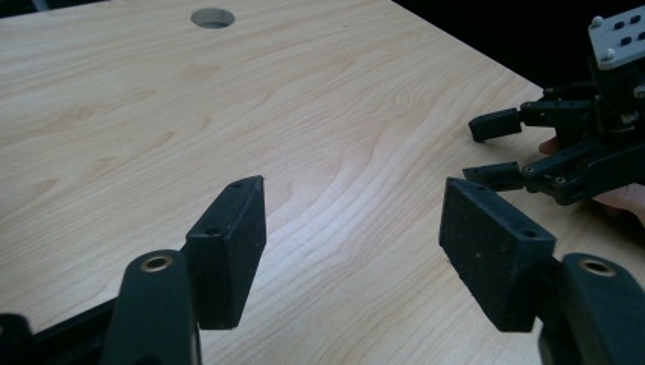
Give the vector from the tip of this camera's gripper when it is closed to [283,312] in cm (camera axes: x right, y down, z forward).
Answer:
(-3.3, 6.9, 8.0)

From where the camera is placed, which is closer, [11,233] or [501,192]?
[11,233]

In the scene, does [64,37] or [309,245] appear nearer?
[309,245]

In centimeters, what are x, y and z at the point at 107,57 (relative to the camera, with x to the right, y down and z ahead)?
(-20.8, -12.1, 31.5)

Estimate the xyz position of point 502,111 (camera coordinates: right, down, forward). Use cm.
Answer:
(15.9, -6.3, 29.0)

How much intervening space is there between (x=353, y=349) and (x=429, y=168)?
16.1 cm

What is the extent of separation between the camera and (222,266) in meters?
0.071

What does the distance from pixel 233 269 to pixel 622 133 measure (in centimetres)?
25.5

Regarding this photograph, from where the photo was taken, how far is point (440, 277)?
0.220m

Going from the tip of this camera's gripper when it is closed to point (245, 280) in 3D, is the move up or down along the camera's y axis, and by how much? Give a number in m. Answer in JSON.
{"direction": "down", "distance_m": 0.017}

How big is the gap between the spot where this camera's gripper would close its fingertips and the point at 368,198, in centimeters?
14.2

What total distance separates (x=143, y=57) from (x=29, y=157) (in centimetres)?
14.1

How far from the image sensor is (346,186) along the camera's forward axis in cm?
25.8

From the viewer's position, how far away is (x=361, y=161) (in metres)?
0.276

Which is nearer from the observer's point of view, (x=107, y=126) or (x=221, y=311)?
(x=221, y=311)

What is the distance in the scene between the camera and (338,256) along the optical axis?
220 mm

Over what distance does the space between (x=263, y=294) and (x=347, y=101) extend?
20.1 centimetres

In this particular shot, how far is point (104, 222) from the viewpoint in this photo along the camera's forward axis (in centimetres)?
21.3

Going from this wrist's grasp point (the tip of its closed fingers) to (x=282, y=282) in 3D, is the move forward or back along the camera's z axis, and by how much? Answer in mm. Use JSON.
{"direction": "forward", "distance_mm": 91}

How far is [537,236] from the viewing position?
6.9cm

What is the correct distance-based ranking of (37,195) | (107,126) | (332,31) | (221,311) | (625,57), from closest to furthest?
(221,311) < (625,57) < (37,195) < (107,126) < (332,31)

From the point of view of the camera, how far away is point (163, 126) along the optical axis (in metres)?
0.270

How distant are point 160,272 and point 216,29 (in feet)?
1.219

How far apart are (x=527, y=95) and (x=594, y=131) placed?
15.6cm

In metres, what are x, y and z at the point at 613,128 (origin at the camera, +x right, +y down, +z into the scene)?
(0.187, -0.035, 0.210)

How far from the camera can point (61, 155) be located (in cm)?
24.0

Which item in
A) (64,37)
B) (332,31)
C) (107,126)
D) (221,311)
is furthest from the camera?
(332,31)
